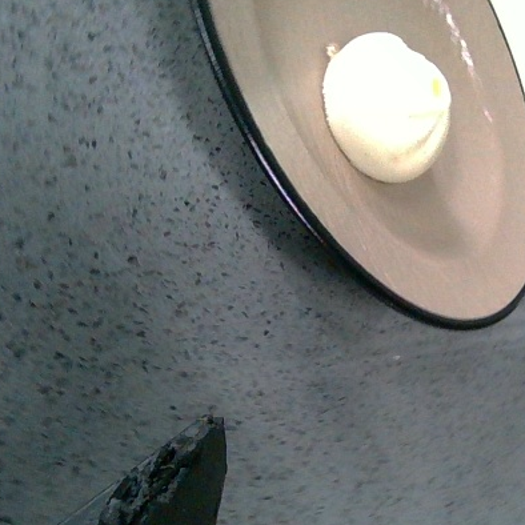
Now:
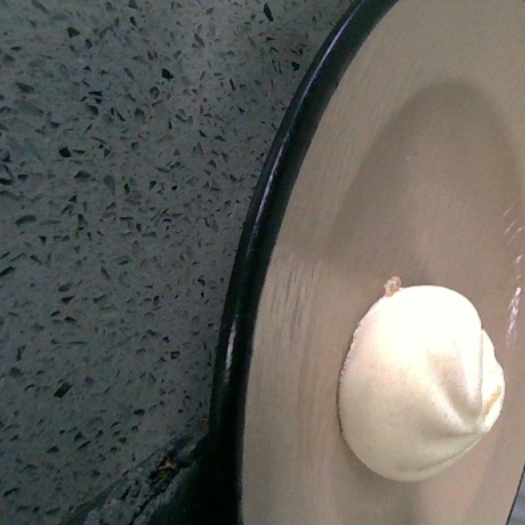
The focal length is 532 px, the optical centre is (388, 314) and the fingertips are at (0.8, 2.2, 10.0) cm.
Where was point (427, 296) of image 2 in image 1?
[358, 41]
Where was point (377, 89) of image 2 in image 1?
out of view
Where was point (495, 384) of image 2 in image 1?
[433, 75]
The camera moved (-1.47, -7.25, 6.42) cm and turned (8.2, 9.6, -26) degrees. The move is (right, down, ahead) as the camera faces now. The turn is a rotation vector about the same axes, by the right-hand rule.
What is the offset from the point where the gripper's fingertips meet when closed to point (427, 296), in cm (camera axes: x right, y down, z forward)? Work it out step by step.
Match in image 1: (358, 41)
Lens distortion: small
Corrected for the turn = (358, 41) rotated by (-8.2, -9.6, 26) degrees = (375, 122)
Shift in y = 122 − 296 = -174 px
Pixels from centre = 122 − 314 = -192 px
Depth = (focal length × move down − pixels from centre × move ahead) ÷ shift = (532 × (-7.25) − (-192) × 6.42) ÷ (-174) = (-3857 − (-1232.64)) ÷ (-174) = -2624.36 ÷ (-174) = 15.1 cm
Right of the camera = (x − centre x) × depth ÷ focal length = (427 − 388) × 15.1 ÷ 532 = 1.1 cm
Down from the camera = (y − centre y) × depth ÷ focal length = (296 − 314) × 15.1 ÷ 532 = -0.5 cm
From the fingertips = (right, down, depth) − fingertips = (1.1, -0.5, 15.1) − (0.8, 2.2, 10.0) = (0.3, -2.7, 5.1) cm
Is that point where the fingertips would close? no
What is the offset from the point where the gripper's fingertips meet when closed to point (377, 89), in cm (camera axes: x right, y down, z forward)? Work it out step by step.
Match in image 1: out of view, so can't triangulate
Depth ≈ 10.6 cm
Right of the camera = (x − centre x) × depth ÷ focal length = (377 − 388) × 10.6 ÷ 532 = -0.2 cm
Down from the camera = (y − centre y) × depth ÷ focal length = (89 − 314) × 10.6 ÷ 532 = -4.5 cm
From the fingertips = (right, down, depth) − fingertips = (-0.2, -4.5, 10.6) − (0.8, 2.2, 10.0) = (-1.0, -6.7, 0.6) cm
Is that point where the fingertips would close? no
